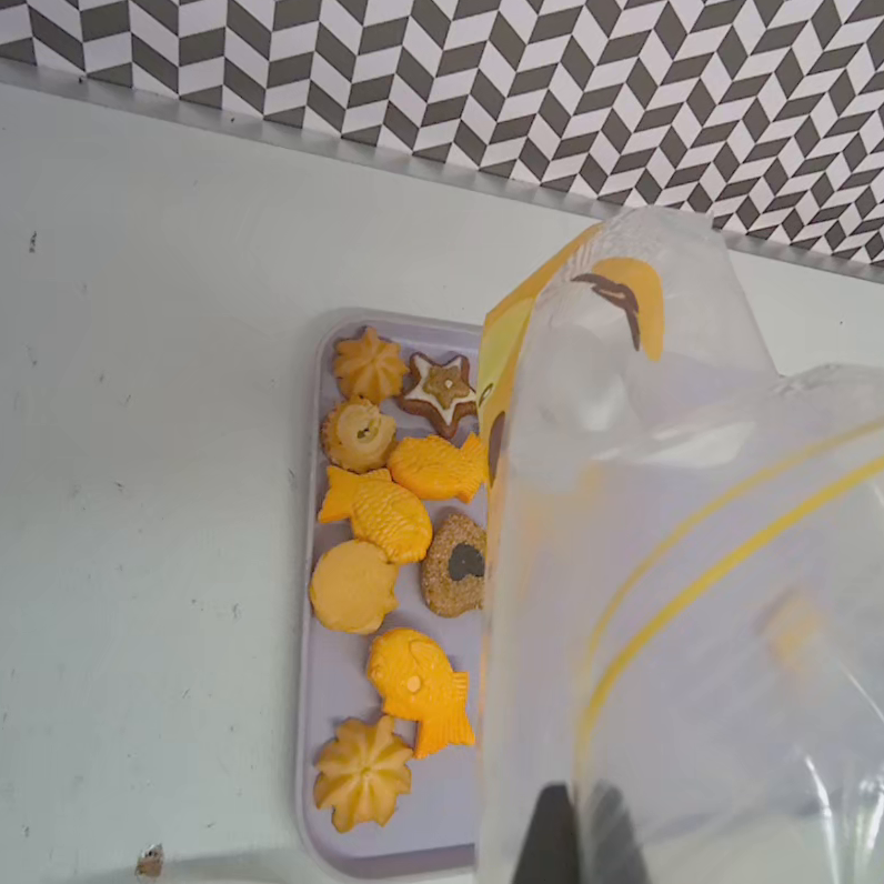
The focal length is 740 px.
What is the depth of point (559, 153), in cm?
56.8
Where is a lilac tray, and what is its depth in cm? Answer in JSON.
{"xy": [428, 840], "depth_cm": 34.0}
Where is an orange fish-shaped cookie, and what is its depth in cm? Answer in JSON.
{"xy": [420, 687], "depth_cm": 36.2}
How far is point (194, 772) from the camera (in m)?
0.318
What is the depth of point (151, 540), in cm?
35.4
